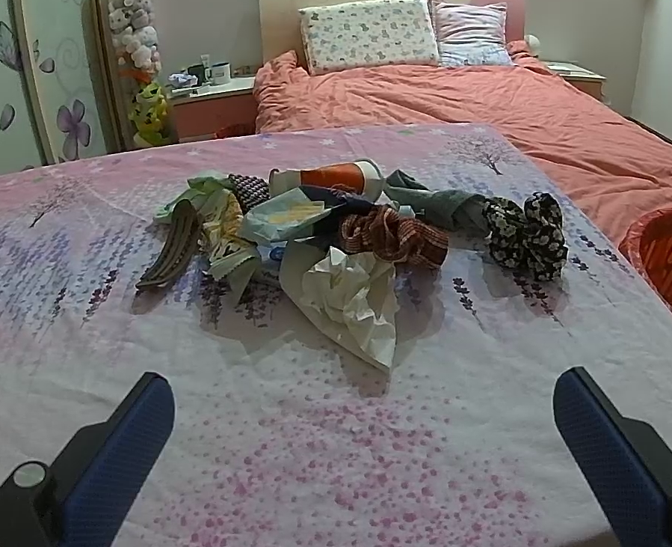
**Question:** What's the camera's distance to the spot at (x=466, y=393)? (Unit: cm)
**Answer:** Close to 25.8 centimetres.

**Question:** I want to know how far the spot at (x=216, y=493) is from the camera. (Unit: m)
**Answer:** It's 0.213 metres away.

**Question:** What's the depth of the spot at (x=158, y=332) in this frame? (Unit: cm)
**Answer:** Somewhere near 31.3 centimetres.

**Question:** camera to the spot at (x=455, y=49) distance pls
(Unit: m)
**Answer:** I'd say 2.085 metres.

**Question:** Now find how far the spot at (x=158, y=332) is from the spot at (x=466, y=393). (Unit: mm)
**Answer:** I'd say 213 millimetres.

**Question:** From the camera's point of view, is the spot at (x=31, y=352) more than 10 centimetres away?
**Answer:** yep

